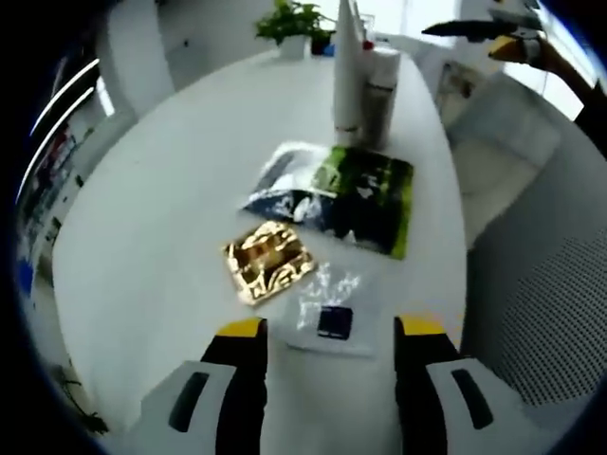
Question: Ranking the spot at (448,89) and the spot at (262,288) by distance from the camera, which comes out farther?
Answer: The spot at (448,89)

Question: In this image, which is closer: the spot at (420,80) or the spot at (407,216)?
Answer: The spot at (407,216)

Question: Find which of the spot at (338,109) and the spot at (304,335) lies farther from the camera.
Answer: The spot at (338,109)

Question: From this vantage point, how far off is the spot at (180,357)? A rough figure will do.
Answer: 108 mm

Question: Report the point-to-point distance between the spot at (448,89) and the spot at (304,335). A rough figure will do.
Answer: 2206 mm

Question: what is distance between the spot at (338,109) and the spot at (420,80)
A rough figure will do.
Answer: 547 mm

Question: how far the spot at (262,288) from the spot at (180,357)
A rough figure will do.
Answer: 97 mm

